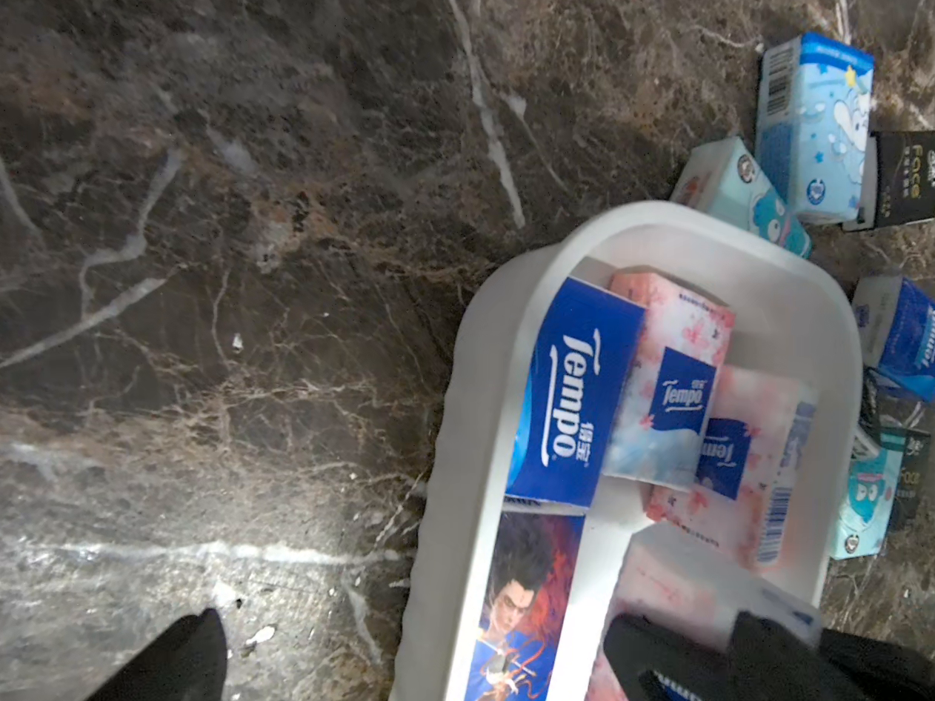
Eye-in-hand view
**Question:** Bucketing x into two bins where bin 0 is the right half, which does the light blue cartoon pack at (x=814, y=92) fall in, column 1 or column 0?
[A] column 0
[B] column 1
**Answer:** A

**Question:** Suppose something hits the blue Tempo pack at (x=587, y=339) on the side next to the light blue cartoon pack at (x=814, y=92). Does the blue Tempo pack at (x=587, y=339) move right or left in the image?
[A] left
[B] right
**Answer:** A

